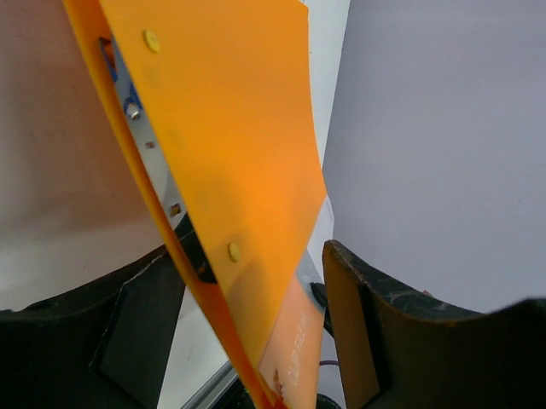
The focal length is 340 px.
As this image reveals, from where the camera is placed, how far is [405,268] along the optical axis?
1.939ft

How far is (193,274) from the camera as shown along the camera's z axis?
0.113 m

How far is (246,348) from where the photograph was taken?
0.392 feet

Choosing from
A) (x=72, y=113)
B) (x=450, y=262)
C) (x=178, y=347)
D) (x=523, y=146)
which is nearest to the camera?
(x=72, y=113)

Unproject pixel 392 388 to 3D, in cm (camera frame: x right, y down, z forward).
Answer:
(2.6, 3.8, 7.0)

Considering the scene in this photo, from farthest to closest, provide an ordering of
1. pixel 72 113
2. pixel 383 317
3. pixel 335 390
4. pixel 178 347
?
pixel 335 390
pixel 178 347
pixel 72 113
pixel 383 317

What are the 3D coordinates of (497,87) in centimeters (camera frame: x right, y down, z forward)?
(33.8, -17.6, 48.4)

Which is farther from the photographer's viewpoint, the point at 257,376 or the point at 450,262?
the point at 450,262

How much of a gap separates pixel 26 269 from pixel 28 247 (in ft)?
0.037

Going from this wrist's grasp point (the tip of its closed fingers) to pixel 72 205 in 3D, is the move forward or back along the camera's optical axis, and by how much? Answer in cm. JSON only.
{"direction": "forward", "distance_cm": 2.5}

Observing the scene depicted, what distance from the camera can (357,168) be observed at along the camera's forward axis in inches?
23.20

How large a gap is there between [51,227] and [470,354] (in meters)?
0.182

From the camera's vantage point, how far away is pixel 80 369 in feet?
0.222

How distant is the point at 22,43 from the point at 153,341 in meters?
0.132

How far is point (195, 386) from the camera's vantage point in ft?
1.121

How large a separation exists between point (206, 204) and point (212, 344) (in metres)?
0.278

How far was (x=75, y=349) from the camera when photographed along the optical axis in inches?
2.58

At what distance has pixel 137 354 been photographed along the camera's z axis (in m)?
0.096

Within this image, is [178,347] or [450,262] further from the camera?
[450,262]

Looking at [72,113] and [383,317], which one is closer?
[383,317]

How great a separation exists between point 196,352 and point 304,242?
0.180 meters

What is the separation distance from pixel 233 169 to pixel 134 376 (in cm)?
8.3

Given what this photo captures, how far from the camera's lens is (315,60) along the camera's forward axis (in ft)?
1.398

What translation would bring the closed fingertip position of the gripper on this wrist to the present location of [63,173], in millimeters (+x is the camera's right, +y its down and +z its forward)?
(-96, -34, 16)

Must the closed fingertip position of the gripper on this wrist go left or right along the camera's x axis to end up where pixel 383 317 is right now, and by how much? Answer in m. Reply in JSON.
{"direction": "right", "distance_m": 0.030}

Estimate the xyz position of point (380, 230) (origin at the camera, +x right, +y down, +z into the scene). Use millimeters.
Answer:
(202, 41, 596)

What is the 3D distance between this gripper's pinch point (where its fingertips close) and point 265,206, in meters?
0.029
